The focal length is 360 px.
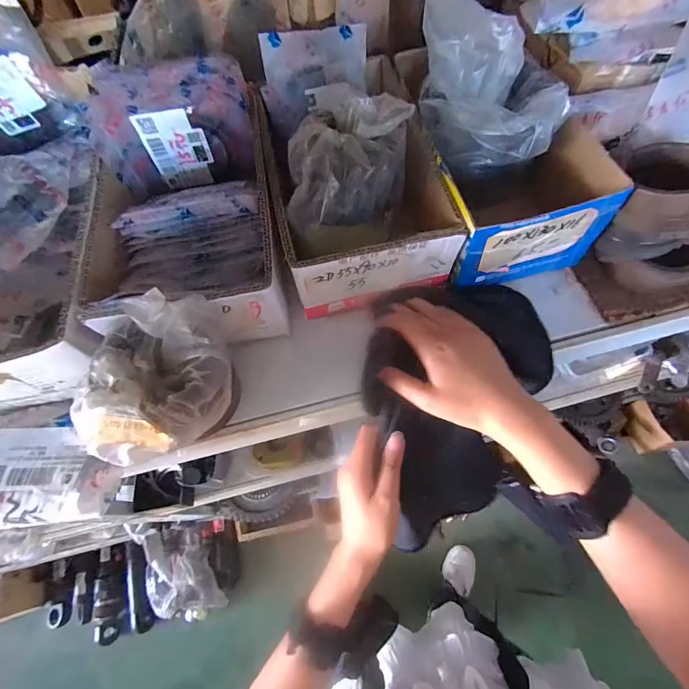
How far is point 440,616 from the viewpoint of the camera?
1.610ft

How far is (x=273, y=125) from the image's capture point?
0.402m

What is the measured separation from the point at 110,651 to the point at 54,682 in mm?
166

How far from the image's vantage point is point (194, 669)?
111.0 cm

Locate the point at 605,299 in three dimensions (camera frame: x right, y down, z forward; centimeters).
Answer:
(26.4, -4.6, 36.8)

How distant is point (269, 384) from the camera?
360mm

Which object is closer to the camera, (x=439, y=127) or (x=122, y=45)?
(x=439, y=127)

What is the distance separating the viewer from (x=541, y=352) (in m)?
0.349

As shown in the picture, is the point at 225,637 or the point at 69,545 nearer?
the point at 69,545

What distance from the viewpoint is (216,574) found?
117.0cm

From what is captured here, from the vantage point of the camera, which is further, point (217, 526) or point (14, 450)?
point (217, 526)

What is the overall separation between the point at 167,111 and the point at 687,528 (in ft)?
6.951

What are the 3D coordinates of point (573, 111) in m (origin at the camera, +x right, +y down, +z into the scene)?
(0.214, -0.218, 0.340)

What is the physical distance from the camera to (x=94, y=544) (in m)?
0.952

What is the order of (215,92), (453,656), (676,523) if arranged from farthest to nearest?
1. (676,523)
2. (453,656)
3. (215,92)

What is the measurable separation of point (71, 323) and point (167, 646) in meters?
1.320

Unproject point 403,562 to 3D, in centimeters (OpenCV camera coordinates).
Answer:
(18.8, 69.0, 115.5)

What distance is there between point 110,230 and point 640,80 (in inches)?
20.12

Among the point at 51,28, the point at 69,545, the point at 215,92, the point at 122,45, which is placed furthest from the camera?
the point at 69,545

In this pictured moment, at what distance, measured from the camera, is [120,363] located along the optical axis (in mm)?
256

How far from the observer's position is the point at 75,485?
28.6 centimetres

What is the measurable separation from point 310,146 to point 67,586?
148.8 centimetres

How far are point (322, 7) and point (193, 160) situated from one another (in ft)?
0.699
